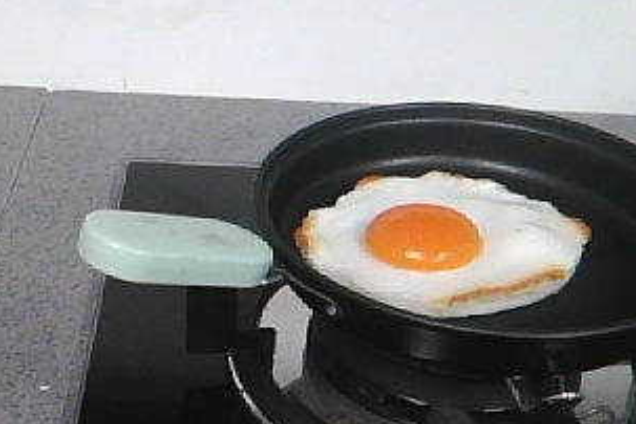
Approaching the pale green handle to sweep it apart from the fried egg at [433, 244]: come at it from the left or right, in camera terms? right
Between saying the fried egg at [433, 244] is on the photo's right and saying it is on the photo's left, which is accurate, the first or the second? the first
